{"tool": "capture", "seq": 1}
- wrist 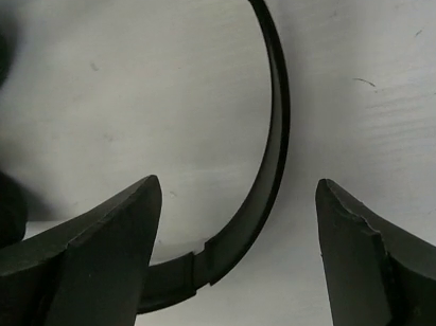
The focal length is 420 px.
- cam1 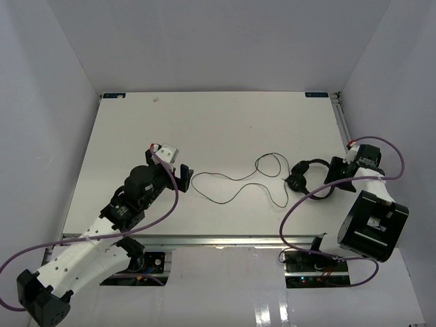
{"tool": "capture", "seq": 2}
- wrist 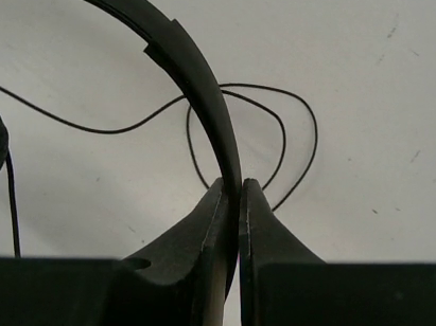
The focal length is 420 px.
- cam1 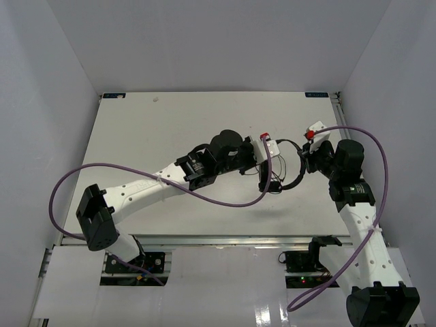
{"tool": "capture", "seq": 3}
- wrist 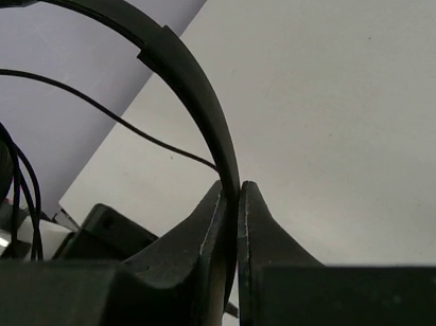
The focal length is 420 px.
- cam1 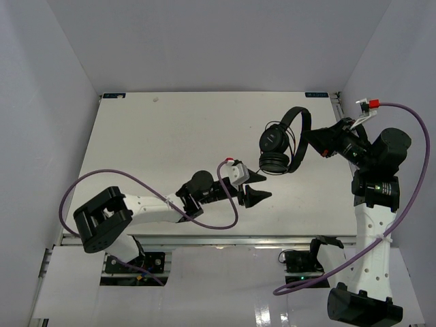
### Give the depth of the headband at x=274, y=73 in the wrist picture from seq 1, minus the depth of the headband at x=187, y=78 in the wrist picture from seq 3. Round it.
5 centimetres

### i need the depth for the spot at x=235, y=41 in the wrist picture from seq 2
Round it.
40 centimetres

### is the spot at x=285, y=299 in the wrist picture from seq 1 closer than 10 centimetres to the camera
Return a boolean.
False

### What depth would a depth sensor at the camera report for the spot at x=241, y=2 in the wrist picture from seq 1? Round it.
15 centimetres

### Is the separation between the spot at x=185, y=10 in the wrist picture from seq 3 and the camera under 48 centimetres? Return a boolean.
False

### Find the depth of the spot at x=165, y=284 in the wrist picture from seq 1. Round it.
19 centimetres

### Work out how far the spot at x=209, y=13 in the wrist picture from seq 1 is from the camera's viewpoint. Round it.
16 centimetres

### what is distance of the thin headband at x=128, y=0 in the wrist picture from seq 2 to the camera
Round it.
11 centimetres

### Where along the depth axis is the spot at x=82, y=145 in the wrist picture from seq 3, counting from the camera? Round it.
98 centimetres

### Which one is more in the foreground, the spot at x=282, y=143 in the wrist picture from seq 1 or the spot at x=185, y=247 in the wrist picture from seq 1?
The spot at x=282, y=143 in the wrist picture from seq 1

